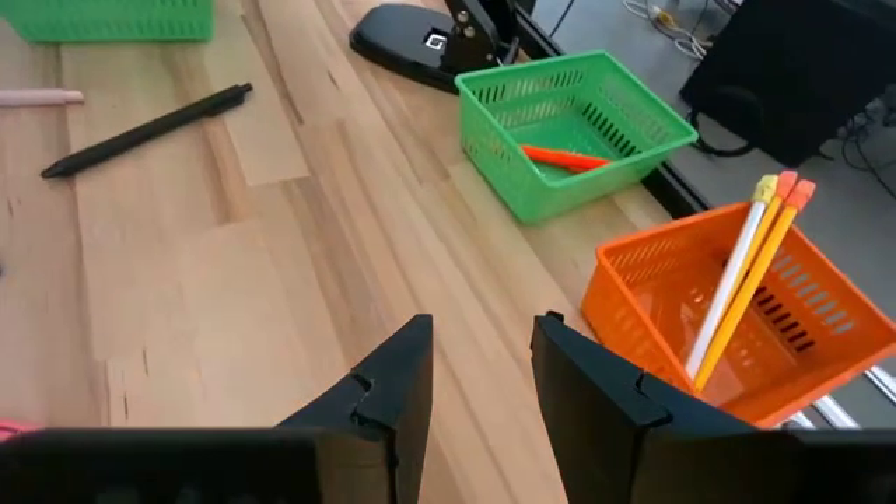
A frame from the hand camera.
Prompt: If this photo were cropped to just its right half, would most of the yellow pencil at (x=801, y=195) survive the crop?
Response: Yes

Prompt: If this photo were rotated 90 degrees counterclockwise, would the dark slim pen at (x=213, y=105) end up below or above the yellow pencil at (x=801, y=195)?
Response: Below

Prompt: To slide the orange bin at (x=814, y=333) toward the centre of the photo, which side of it should you push on, left or right?
Response: Right

Prompt: If I push the dark slim pen at (x=213, y=105) from its left side, will it move toward the centre or away from the centre of the photo?
Response: Toward the centre

